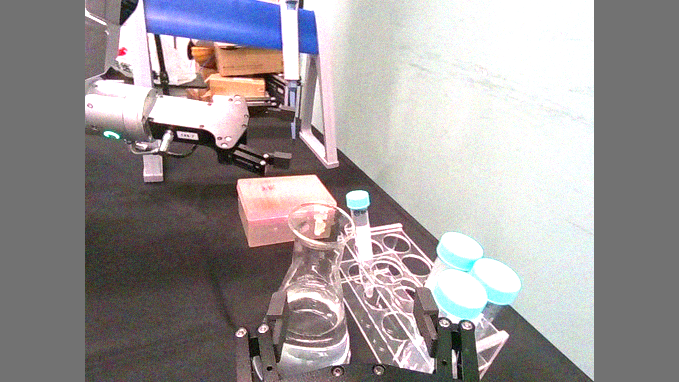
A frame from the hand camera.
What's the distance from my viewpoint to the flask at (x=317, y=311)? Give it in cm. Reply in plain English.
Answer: 23.3 cm.
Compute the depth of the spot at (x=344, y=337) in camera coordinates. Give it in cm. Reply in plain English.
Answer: Estimated at 26.1 cm.
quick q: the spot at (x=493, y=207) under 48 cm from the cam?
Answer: No
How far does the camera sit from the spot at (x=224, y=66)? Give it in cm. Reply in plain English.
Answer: I'd estimate 167.8 cm.
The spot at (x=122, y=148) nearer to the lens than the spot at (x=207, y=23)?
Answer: No
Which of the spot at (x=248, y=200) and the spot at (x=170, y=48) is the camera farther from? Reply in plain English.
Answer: The farther one is the spot at (x=170, y=48).
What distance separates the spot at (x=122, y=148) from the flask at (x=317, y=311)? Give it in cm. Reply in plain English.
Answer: Approximately 51.0 cm.
